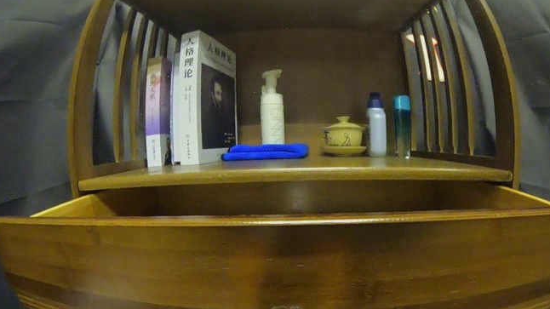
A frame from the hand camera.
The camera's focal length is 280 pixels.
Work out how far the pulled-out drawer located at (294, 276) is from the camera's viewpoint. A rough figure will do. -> approx. 5 inches
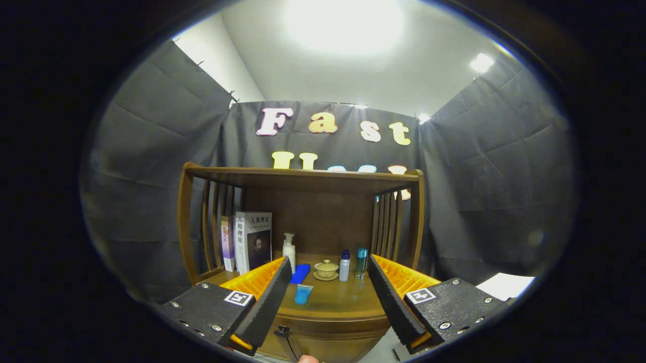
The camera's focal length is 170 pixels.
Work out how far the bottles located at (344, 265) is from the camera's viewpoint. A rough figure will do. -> approx. 19 inches
